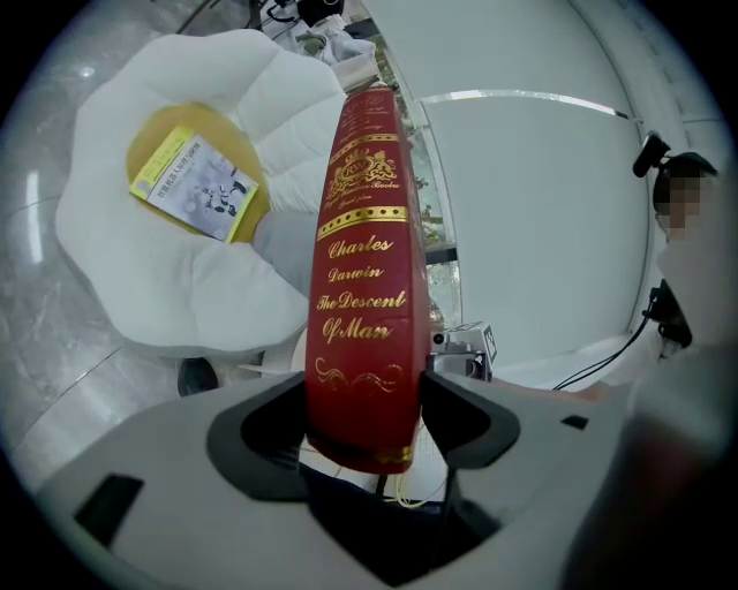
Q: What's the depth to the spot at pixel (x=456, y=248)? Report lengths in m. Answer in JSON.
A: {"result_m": 0.882}
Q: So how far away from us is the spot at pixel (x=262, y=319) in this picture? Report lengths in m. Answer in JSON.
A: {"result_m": 0.331}
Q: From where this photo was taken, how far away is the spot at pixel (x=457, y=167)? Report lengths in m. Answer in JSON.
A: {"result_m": 0.687}
